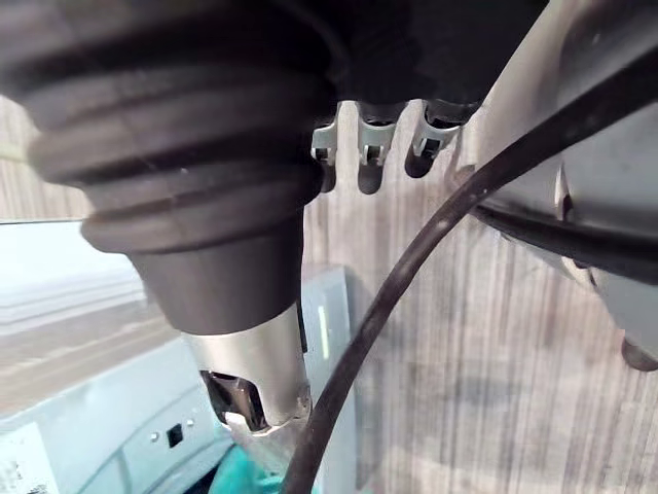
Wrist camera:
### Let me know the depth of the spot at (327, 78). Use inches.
2.4 inches

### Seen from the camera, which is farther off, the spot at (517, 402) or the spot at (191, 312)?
the spot at (517, 402)

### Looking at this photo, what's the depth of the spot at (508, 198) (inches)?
3.6 inches

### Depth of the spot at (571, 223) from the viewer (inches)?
2.5 inches

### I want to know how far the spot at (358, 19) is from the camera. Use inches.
2.4 inches

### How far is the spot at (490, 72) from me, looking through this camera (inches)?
3.2 inches

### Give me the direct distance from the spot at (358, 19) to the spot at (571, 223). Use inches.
2.3 inches

